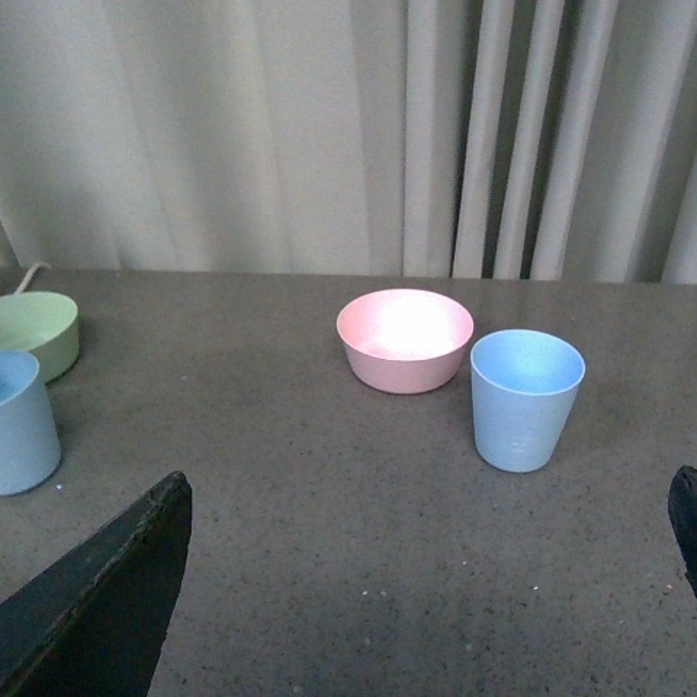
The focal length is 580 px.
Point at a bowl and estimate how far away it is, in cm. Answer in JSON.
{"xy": [404, 334], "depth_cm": 56.0}
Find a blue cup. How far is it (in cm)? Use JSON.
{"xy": [527, 373], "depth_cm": 43.5}
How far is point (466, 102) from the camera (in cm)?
58.1
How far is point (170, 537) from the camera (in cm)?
8.9
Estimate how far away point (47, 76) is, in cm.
60.6
